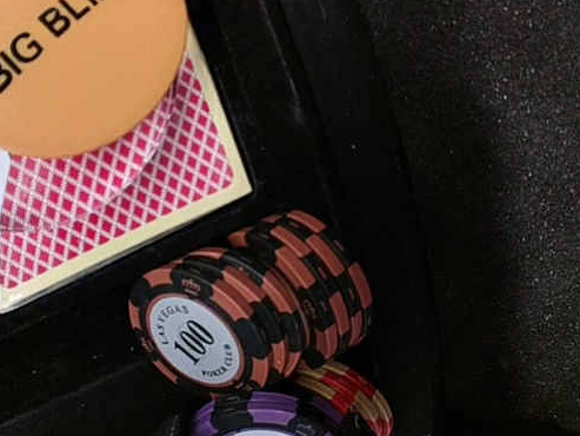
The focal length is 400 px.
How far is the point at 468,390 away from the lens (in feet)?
0.37

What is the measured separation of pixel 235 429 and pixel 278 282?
1.43 inches

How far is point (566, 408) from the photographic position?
3.68 inches

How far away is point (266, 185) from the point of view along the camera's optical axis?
3.67 inches

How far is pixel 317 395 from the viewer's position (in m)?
0.09

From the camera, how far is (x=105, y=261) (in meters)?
0.08

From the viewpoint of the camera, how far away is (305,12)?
0.08 metres

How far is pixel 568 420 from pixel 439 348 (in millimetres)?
52

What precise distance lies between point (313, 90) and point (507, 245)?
0.06m

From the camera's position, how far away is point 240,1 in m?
0.08

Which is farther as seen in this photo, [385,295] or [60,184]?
[385,295]

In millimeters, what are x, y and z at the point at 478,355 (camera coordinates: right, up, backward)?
(57, -40, -107)

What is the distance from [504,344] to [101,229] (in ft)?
0.36

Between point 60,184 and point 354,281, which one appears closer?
point 60,184

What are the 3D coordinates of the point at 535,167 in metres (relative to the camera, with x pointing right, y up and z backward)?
(0.055, 0.011, -0.078)

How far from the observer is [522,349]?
0.320 ft

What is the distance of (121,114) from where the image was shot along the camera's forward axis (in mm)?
64

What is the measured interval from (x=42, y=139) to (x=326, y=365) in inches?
3.23

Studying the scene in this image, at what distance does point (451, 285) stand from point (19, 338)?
4.57 inches

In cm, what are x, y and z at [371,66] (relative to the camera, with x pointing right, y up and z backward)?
(1.9, 3.4, -8.6)
